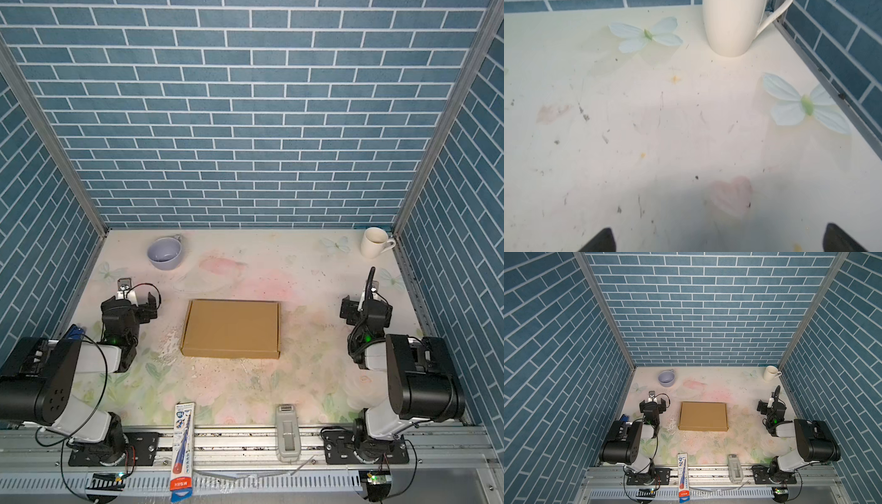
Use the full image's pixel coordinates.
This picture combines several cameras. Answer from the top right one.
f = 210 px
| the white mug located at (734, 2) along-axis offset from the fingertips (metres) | 0.21 |
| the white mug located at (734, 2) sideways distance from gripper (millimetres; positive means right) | 23 |
